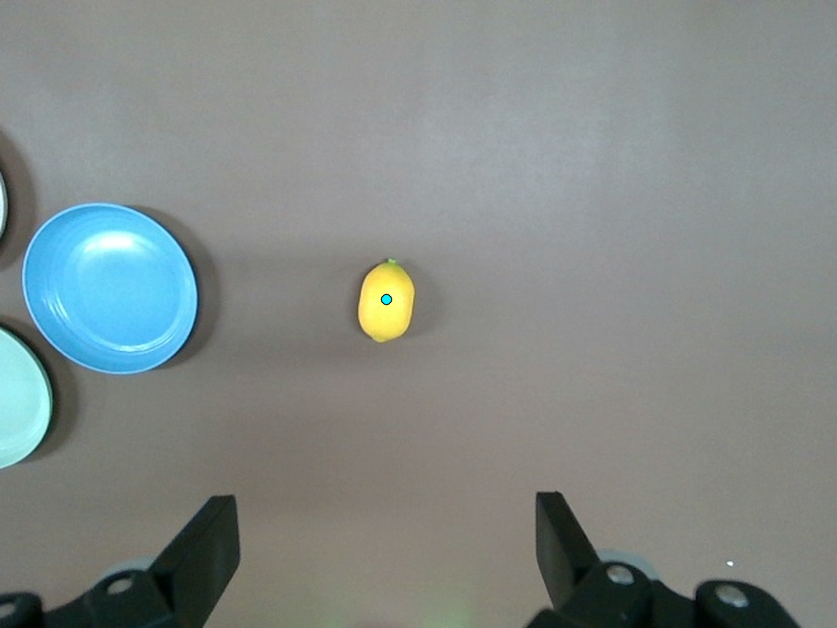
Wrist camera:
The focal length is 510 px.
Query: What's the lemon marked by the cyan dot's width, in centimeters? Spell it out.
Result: Six centimetres.
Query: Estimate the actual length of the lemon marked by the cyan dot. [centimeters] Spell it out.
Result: Nine centimetres.
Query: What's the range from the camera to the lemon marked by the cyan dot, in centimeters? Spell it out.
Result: Fifty-four centimetres.
